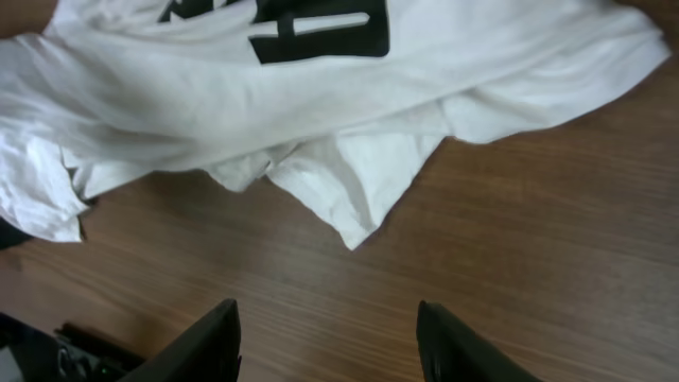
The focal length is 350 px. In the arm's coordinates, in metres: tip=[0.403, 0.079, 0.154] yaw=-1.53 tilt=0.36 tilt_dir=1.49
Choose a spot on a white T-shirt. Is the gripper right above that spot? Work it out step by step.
White T-shirt: pixel (350, 86)
Spot straight below the gripper: (420, 156)
Gap right in the image: about -0.051 m
Gap up in the image: about 0.044 m
Image right, in the arm's axes = (cos(yaw), sin(yaw)) = (cos(-1.53), sin(-1.53)) = (0.041, -0.999)
Image up, in the arm's axes = (-sin(yaw), cos(yaw)) = (0.999, 0.041)
Move = gap right * image right + gap up * image up = -0.051 * (0.041, -0.999) + 0.044 * (0.999, 0.041) = (0.042, 0.053) m
Target = tip + move = (0.403, 0.079) + (0.042, 0.053) = (0.445, 0.132) m
Length of the move = sqrt(0.042^2 + 0.053^2) = 0.068 m
Lined up (within 0.02 m)? 0.068 >= 0.02, so no
